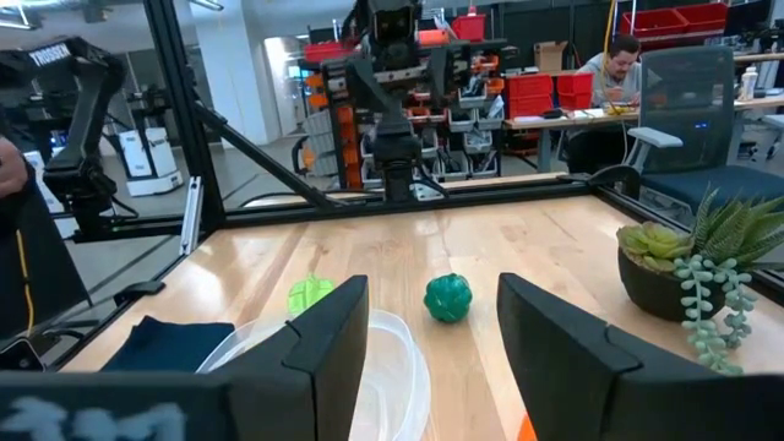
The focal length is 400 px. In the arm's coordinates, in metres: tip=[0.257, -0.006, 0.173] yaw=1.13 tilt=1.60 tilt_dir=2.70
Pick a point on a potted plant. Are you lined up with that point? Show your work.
Potted plant: pixel (684, 270)
Where the gripper would land, going straight down: below the image
Error right in the image: about 0.228 m
Error up in the image: about 0.213 m
Image right, in the arm's axes = (cos(yaw), sin(yaw)) = (cos(1.13), sin(1.13)) = (0.427, 0.904)
Image up, in the arm's axes = (-sin(yaw), cos(yaw)) = (-0.904, 0.427)
Move = error right * image right + error up * image up = 0.228 * (0.427, 0.904) + 0.213 * (-0.904, 0.427) = (-0.095, 0.297) m
Goal = tip + move = (0.257, -0.006) + (-0.095, 0.297) = (0.162, 0.291) m
Length of the move = sqrt((-0.095)^2 + 0.297^2) = 0.312 m
Lined up (within 0.02 m)? 0.312 >= 0.02, so no
